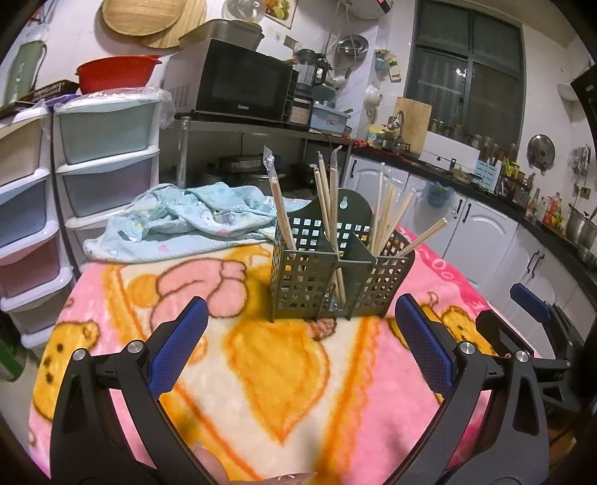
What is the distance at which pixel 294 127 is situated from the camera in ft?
3.238

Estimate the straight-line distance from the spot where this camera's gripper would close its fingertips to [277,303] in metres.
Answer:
0.151

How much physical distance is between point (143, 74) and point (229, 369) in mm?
741

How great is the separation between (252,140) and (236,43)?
69.9 centimetres

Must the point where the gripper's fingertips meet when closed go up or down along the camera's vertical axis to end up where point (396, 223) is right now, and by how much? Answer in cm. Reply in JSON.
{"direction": "up", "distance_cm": 5.6}

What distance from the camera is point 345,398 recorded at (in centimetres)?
19.5

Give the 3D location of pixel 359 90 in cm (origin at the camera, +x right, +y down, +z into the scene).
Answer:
(49.0, -117.2, 151.9)

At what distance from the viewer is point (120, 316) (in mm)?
215

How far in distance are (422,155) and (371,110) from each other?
583 mm

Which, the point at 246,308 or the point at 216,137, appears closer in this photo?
the point at 246,308

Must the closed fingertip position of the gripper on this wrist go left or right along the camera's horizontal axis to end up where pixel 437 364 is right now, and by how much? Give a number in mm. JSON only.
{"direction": "right", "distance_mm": 51}

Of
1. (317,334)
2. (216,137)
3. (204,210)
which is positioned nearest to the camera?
(317,334)

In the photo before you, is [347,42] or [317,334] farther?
[347,42]

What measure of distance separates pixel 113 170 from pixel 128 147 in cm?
8.0

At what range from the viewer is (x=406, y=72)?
1.472m

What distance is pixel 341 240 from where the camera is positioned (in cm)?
32.5

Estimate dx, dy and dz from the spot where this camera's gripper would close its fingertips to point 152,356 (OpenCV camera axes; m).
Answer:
(-0.051, 0.007, -0.069)

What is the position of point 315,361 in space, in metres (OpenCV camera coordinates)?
(0.020, 0.141, 0.235)

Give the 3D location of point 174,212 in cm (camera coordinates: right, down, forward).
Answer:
(-24.2, -5.0, 40.1)

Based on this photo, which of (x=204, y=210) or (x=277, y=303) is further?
(x=204, y=210)

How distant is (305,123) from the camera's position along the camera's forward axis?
39.46 inches

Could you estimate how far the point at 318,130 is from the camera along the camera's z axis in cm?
114.1

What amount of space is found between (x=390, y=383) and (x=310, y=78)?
1185mm

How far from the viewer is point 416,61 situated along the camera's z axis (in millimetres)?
1476

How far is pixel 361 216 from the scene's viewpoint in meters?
0.315

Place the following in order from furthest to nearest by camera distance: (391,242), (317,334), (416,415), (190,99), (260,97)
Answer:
(260,97)
(190,99)
(391,242)
(317,334)
(416,415)

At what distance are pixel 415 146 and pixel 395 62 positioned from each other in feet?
2.684
